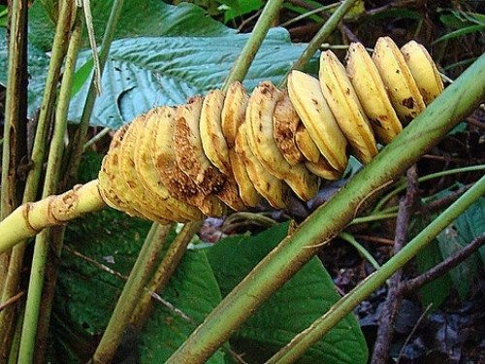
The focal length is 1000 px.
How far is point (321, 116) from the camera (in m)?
0.35
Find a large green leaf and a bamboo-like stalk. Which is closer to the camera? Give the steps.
Large green leaf: at (176, 72), depth ≈ 64.8 cm
Bamboo-like stalk: at (164, 273), depth ≈ 58.1 cm
Compare the depths: 58.1 < 64.8
Closer to the camera: bamboo-like stalk
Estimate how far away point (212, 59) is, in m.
0.65
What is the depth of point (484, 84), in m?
0.35
